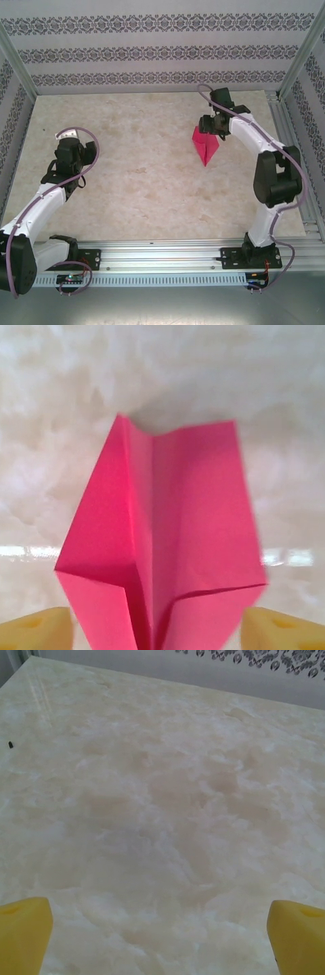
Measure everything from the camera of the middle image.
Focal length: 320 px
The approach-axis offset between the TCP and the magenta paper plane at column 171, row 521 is 10.4 centimetres.
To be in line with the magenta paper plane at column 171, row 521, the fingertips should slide 0.9 centimetres to the right.
